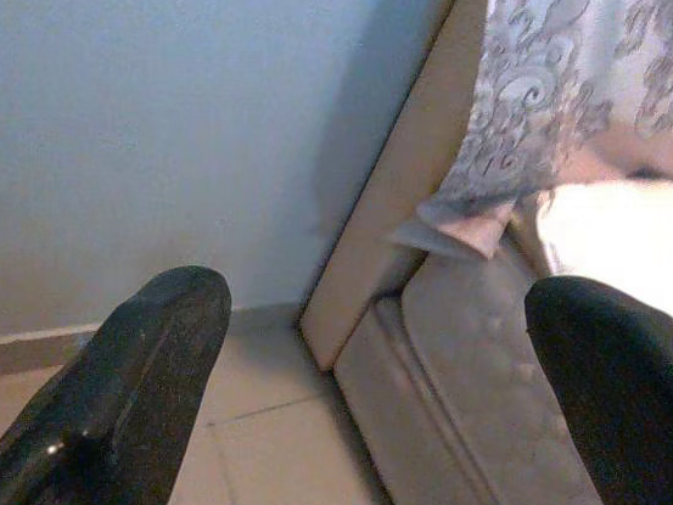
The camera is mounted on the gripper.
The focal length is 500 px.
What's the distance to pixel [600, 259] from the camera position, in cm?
57.6
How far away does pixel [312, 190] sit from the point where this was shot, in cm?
76.4
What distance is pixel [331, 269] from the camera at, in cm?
87.9
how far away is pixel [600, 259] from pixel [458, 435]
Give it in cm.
31.3
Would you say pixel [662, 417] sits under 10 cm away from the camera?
Yes
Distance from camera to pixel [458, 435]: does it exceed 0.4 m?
Yes
